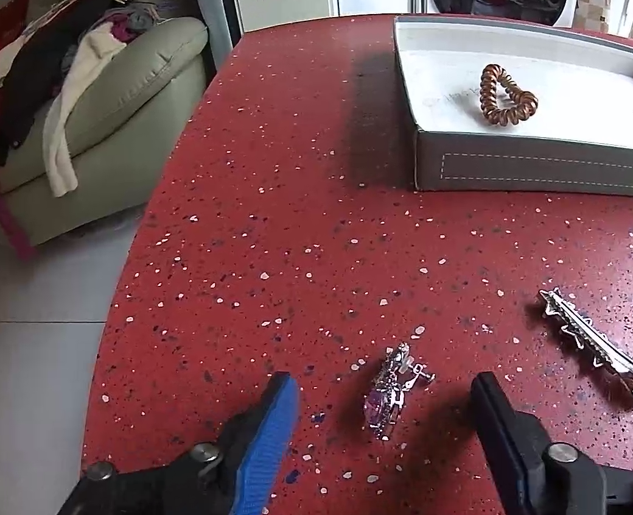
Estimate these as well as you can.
From this vantage point, how far off is the surface at (300, 99) (cm)? Answer: 27.1
I'd like the distance from the camera to the surface at (465, 445). (in cm) Answer: 10.5
How much distance separates the camera from the surface at (289, 358) (cm)? Answer: 14.0
Work out how far the surface at (541, 151) is from the surface at (287, 291). (in cm) Answer: 13.2
What's the distance between the surface at (300, 99) and the surface at (217, 105) (cm)? Answer: 7.4
